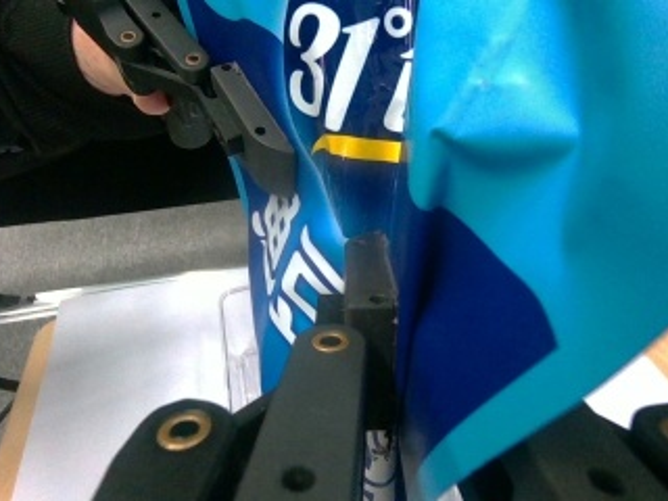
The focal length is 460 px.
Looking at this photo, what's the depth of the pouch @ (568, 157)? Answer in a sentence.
The pouch @ (568, 157) is at a depth of 41 millimetres.
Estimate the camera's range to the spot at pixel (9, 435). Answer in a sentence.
The z-distance from the camera to the spot at pixel (9, 435) is 359 millimetres.
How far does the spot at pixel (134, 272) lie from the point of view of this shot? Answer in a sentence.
The spot at pixel (134, 272) is at a depth of 1309 millimetres.
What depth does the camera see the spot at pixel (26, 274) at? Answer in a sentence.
The distance between the camera and the spot at pixel (26, 274) comes out to 1334 millimetres.
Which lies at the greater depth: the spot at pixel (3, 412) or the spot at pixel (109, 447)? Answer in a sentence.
Checking the spot at pixel (3, 412) against the spot at pixel (109, 447), the farther from the camera turns out to be the spot at pixel (3, 412).
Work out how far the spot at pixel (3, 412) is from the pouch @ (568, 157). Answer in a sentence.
Between the spot at pixel (3, 412) and the pouch @ (568, 157), the distance is 1299 millimetres.
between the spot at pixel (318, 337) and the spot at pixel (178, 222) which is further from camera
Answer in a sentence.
Of the two, the spot at pixel (318, 337) and the spot at pixel (178, 222), the farther is the spot at pixel (178, 222).
